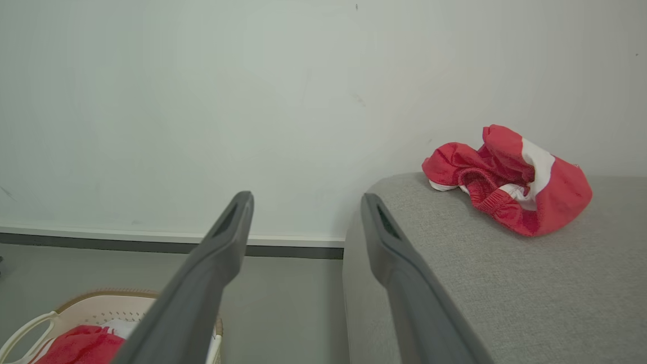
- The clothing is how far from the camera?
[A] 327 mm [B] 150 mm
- A
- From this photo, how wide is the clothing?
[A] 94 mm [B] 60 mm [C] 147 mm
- A
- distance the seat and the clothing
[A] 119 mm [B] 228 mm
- A
